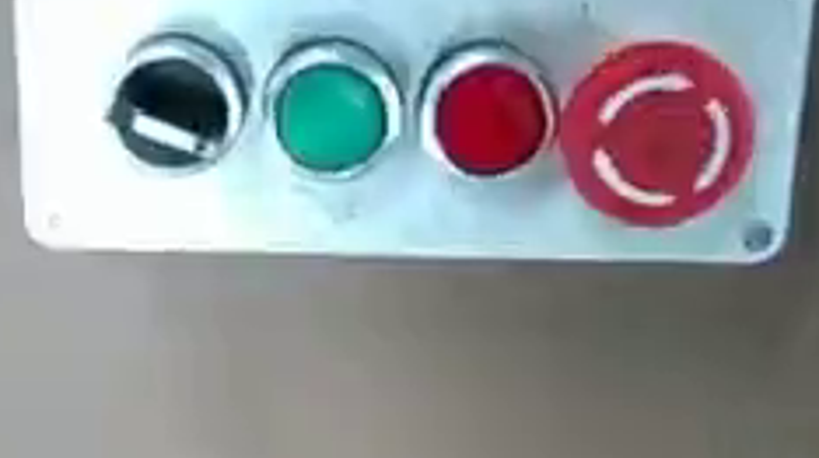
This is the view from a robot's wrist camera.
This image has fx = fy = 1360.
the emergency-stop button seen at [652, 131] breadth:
3.9 centimetres
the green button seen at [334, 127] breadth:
2.3 centimetres
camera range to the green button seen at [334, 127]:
28.5 centimetres
